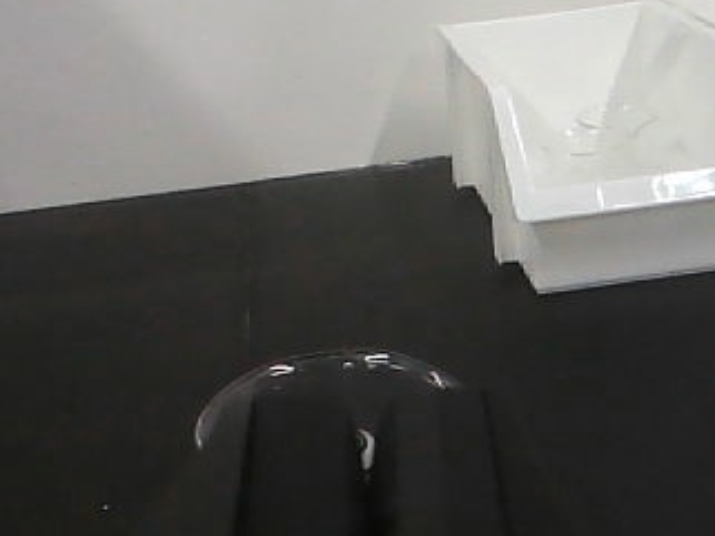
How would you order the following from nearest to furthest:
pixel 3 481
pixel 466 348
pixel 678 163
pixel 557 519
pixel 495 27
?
pixel 557 519, pixel 3 481, pixel 466 348, pixel 678 163, pixel 495 27

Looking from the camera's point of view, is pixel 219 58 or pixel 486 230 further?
pixel 219 58

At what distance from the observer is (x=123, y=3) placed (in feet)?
2.548

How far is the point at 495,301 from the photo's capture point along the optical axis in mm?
598

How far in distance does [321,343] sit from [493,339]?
89 mm

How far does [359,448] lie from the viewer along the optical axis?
0.105 m

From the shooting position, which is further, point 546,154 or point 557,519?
point 546,154

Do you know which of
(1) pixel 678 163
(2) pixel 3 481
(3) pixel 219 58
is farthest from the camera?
(3) pixel 219 58

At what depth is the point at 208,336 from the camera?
599 millimetres

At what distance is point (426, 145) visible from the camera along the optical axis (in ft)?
2.753

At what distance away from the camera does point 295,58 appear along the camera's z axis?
80.4 centimetres

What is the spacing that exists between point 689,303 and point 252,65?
0.377 metres

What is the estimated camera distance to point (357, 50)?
80.5 centimetres

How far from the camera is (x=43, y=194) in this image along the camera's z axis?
0.826 metres

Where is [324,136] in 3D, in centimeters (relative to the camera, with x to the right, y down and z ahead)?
(-2.6, -9.9, 82.9)

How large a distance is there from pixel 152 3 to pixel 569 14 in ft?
0.966

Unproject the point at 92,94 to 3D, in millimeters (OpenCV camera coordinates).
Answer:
(-194, -127, 800)

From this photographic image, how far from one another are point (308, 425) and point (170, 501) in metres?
0.017

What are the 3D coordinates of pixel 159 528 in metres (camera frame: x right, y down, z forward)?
(-0.016, 0.021, 0.090)

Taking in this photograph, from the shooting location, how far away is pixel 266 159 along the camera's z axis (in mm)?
832

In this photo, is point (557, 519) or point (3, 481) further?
point (3, 481)

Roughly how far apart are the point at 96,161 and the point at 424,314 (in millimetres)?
340

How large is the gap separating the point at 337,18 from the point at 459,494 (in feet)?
2.391
